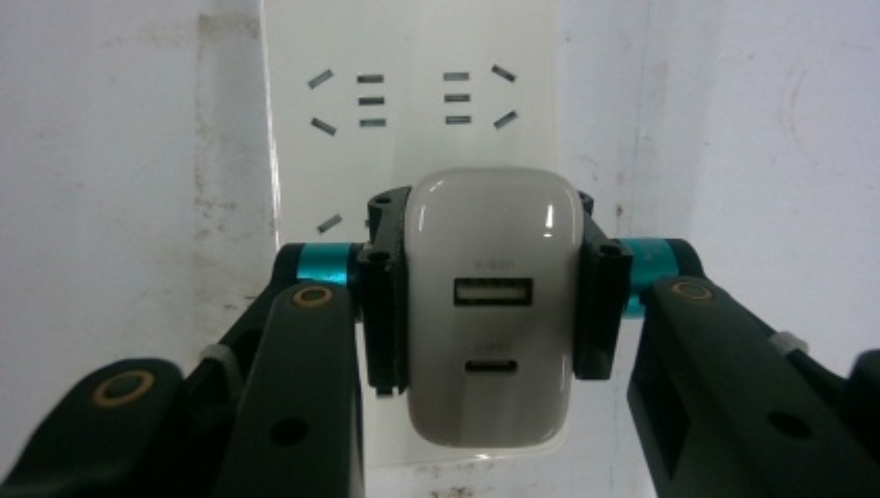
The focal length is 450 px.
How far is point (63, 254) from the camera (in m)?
0.154
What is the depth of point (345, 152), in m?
0.130
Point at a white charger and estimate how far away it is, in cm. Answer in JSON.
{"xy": [492, 233], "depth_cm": 8.8}
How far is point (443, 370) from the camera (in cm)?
9.4
